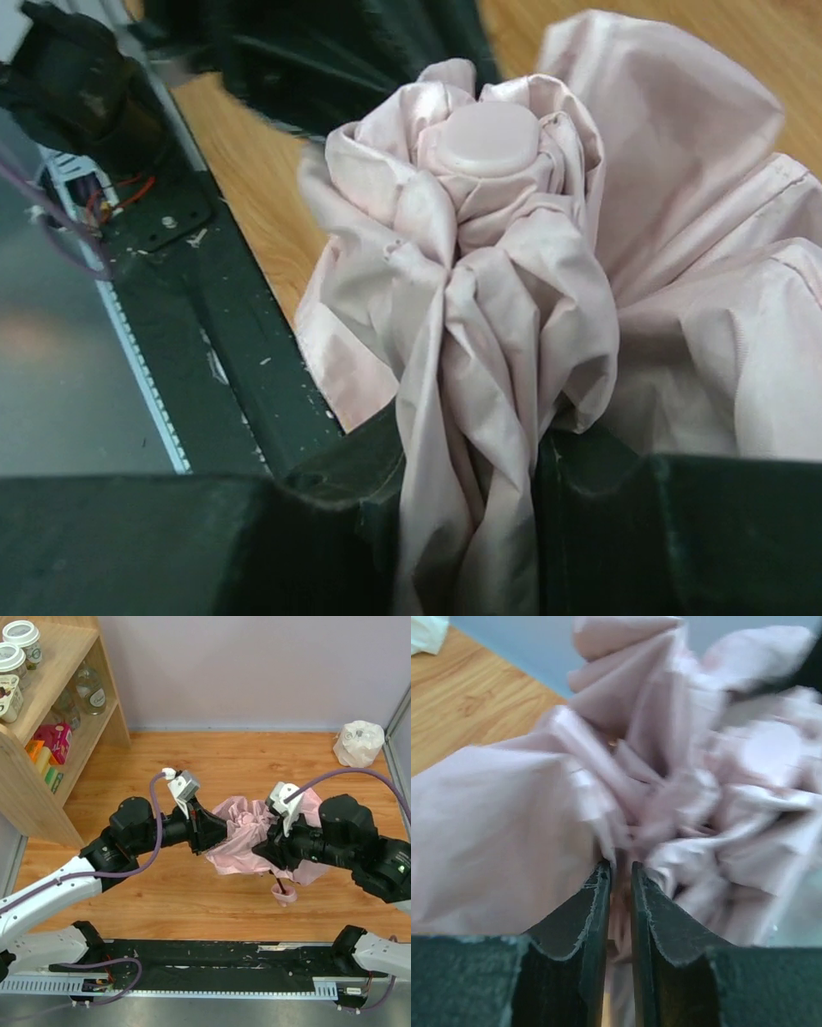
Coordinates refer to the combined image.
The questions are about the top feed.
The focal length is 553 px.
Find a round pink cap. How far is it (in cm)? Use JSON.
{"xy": [488, 137], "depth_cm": 8.6}
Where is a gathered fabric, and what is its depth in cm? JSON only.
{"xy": [507, 385], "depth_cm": 7.6}
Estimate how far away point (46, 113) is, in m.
0.379
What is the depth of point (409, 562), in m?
0.067
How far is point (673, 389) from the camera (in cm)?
9.7
